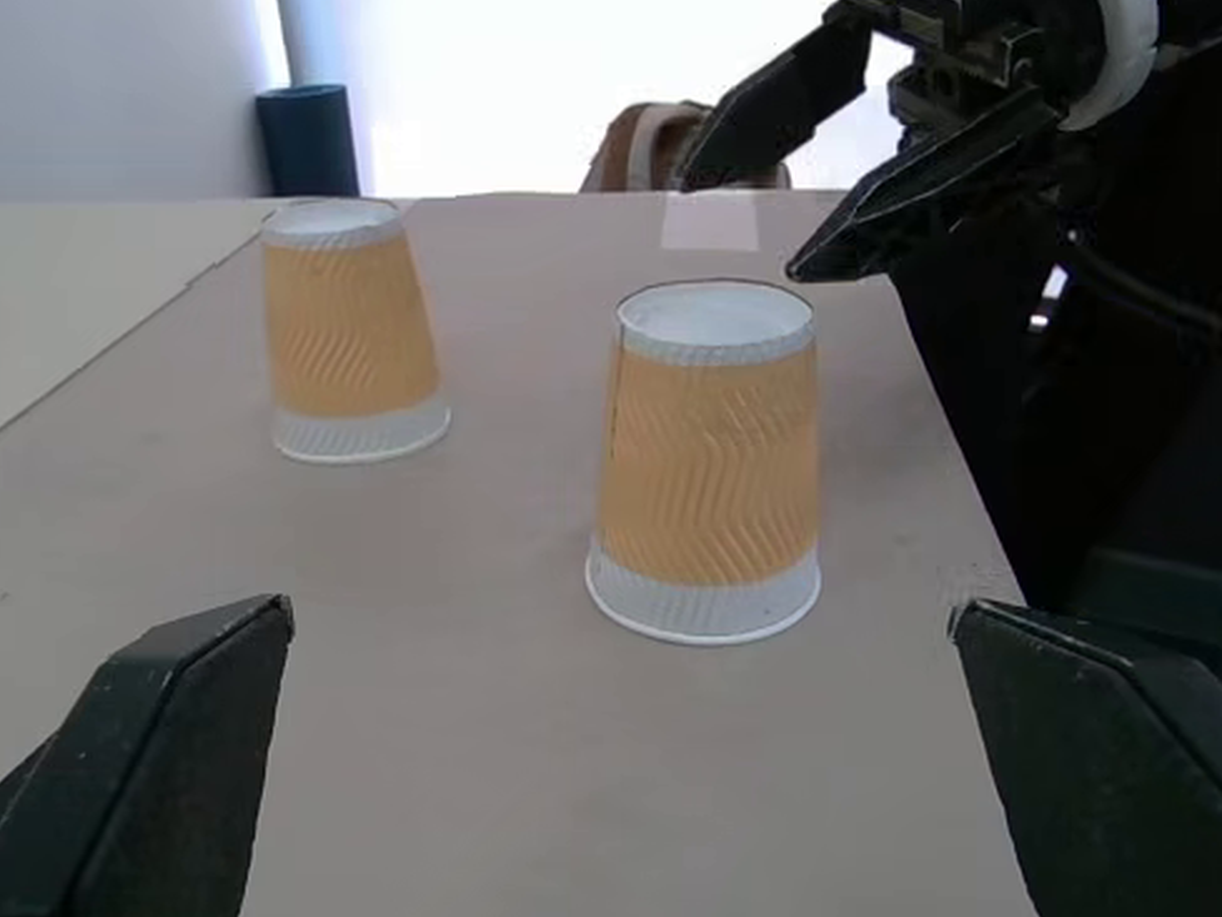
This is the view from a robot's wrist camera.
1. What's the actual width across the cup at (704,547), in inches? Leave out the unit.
2.3
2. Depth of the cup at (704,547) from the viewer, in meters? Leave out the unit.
0.268
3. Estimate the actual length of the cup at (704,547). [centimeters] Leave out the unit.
10.1
